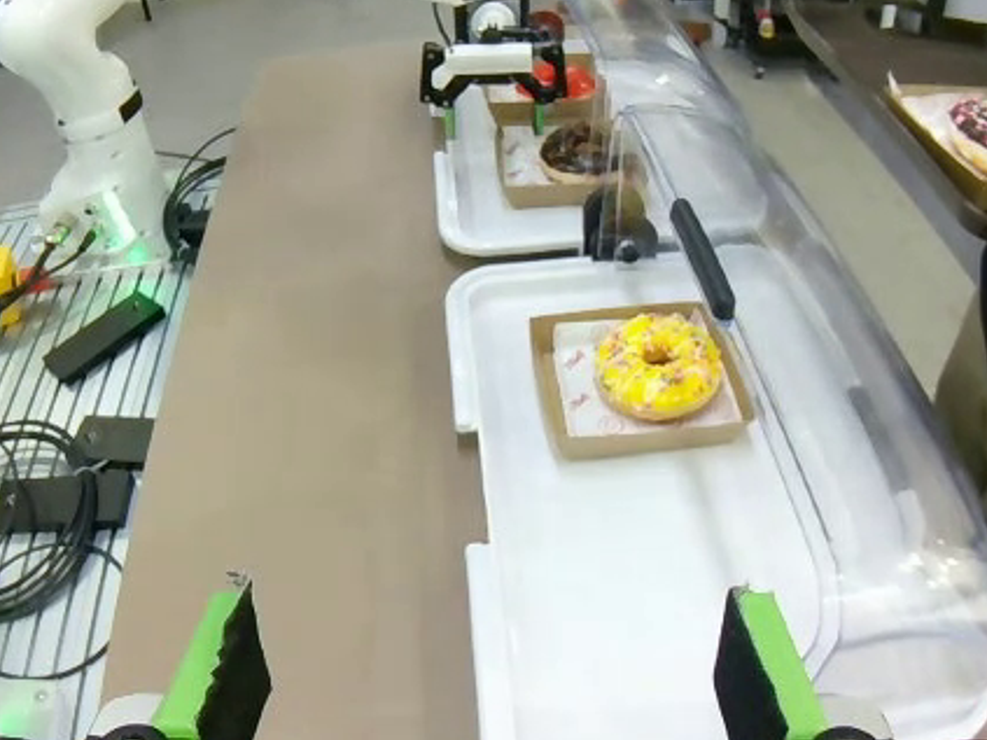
1. If you stood beside the camera facing the same way as the lens, which side is the yellow donut on, left or right?
Right
2. Relative to the yellow donut, is steering to the left a move toward or away from it?
Away from
